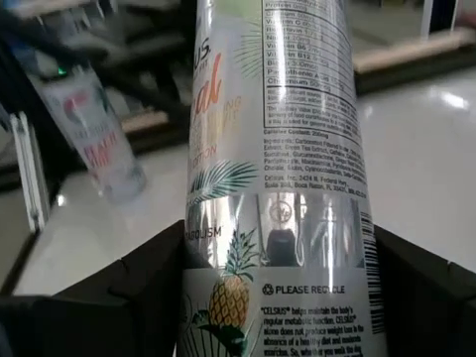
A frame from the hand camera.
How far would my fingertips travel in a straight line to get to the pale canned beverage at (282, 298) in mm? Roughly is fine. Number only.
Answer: 41
